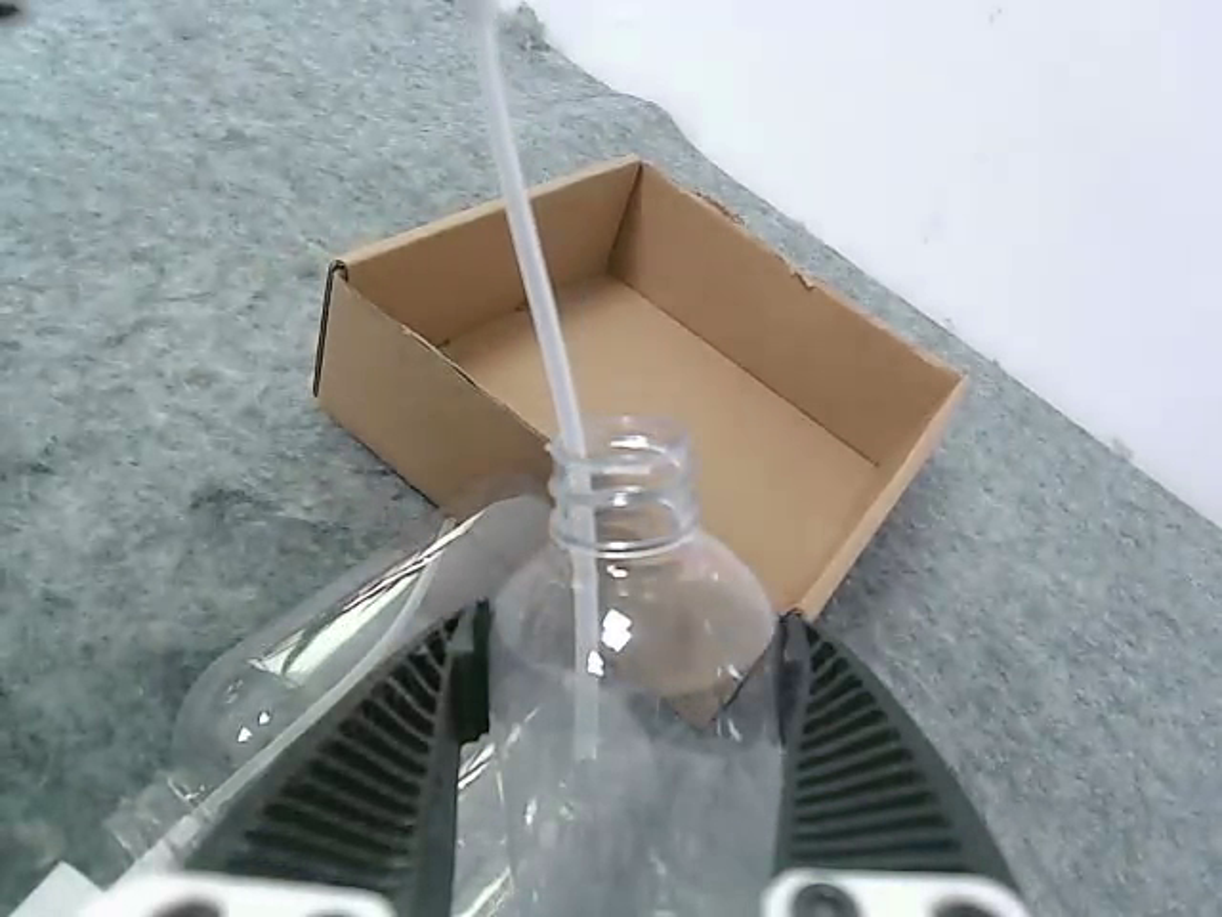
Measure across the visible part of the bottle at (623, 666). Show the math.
Physical size ≈ 3.9 cm
Endpoints: (491, 670), (770, 662)
Apparent size = √((770 - 491)² + (670 - 662)²) = 279 px
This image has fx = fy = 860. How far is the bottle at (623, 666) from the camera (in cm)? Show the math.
Depth = focal length · physical size / apparent size = 860 · 3.9 / 279 = 12.0 cm
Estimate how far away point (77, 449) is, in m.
0.220
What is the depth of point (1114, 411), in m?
0.419
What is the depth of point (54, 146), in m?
0.296
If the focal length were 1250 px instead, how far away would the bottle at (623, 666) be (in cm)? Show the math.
Depth = focal length · physical size / apparent size = 1250 · 3.9 / 279 = 17.5 cm
